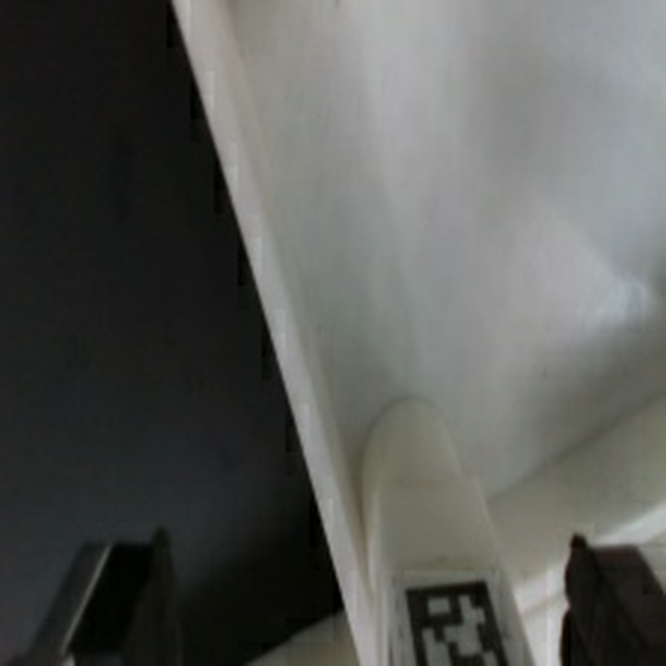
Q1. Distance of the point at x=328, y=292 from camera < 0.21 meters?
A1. yes

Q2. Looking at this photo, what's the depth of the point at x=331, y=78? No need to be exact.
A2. 0.14 meters

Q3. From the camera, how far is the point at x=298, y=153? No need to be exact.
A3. 0.14 meters

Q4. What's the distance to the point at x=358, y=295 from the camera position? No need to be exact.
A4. 0.15 meters

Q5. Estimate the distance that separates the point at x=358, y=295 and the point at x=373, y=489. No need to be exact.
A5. 0.04 meters

